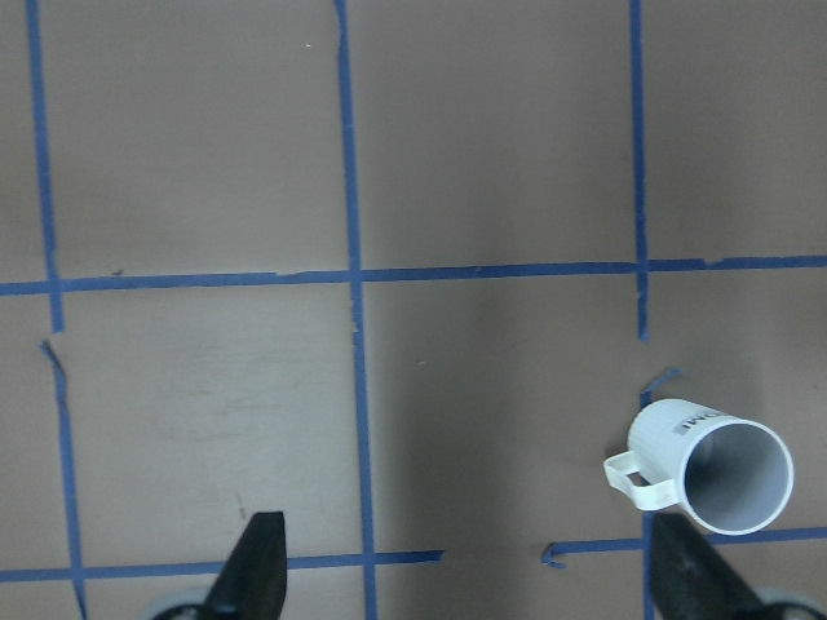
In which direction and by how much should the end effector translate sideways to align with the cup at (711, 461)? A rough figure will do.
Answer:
24 cm right.
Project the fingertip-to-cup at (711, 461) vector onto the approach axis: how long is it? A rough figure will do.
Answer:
I'd say 35 cm.
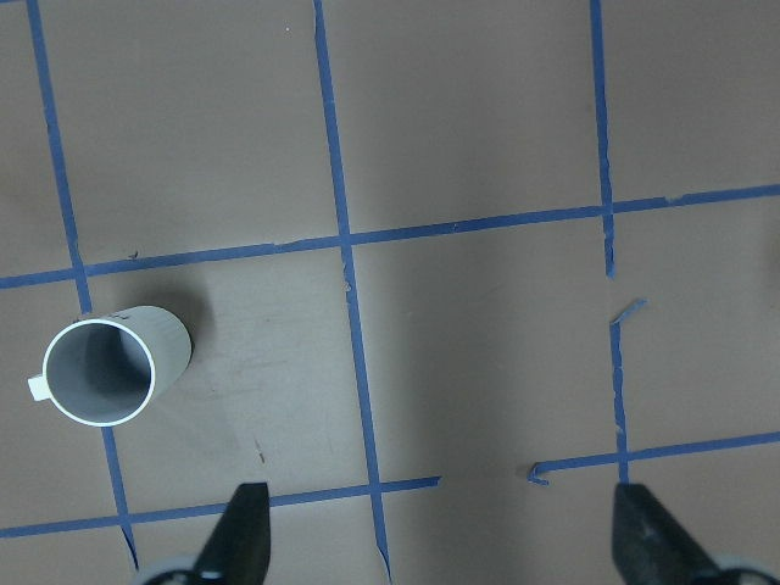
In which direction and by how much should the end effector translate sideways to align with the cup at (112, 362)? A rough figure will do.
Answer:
27 cm left.
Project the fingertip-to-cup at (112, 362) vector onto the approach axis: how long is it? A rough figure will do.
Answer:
I'd say 35 cm.
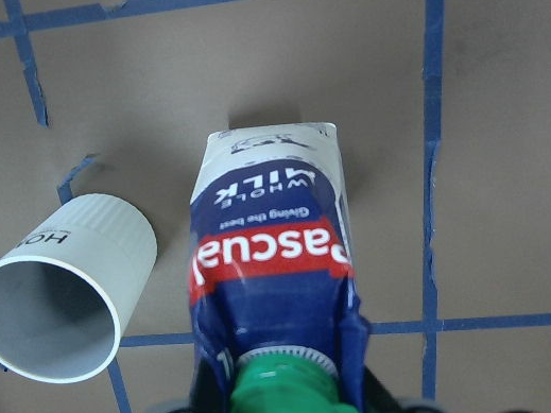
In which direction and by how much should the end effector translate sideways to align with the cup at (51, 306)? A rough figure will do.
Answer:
14 cm left.
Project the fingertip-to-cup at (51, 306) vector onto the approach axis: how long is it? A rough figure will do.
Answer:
I'd say 16 cm.
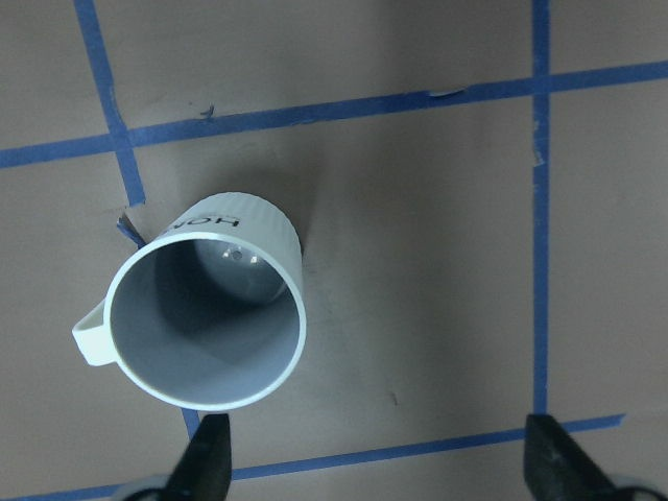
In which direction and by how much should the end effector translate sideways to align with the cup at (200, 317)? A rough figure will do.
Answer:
9 cm left.
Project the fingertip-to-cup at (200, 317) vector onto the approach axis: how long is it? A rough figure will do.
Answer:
I'd say 12 cm.
